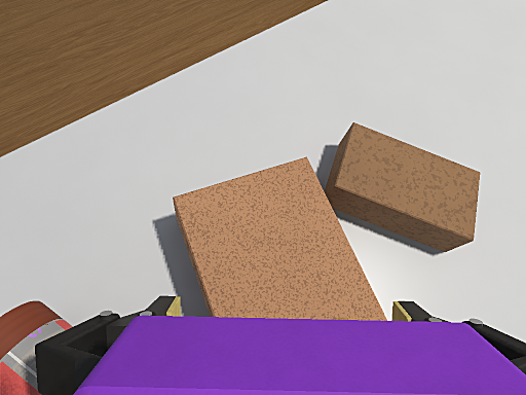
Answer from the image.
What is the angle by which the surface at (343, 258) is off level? ~0°
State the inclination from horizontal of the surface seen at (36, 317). ~57°
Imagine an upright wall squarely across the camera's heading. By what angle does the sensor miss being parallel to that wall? ~65°
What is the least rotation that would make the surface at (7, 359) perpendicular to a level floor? ~80°
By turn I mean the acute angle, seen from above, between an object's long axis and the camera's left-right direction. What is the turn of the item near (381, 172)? ~19°
